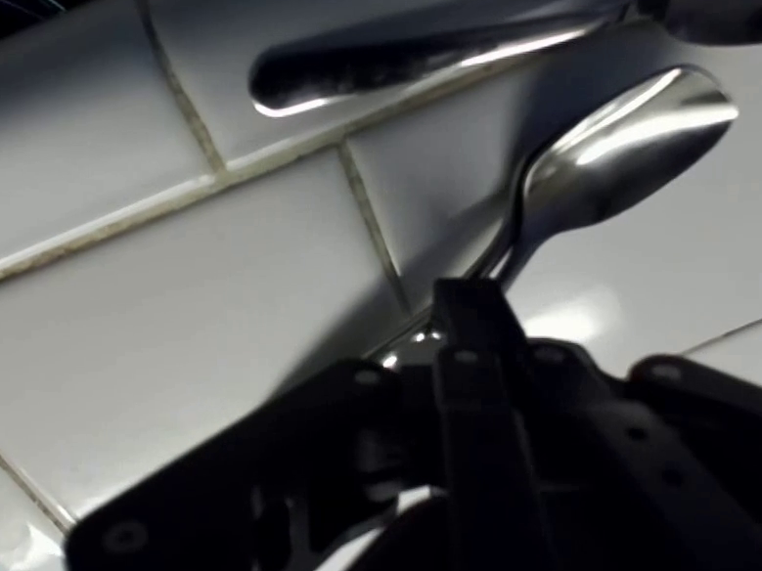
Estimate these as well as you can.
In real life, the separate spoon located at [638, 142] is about 6.4 centimetres long.
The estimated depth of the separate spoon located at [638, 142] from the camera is 16.6 centimetres.
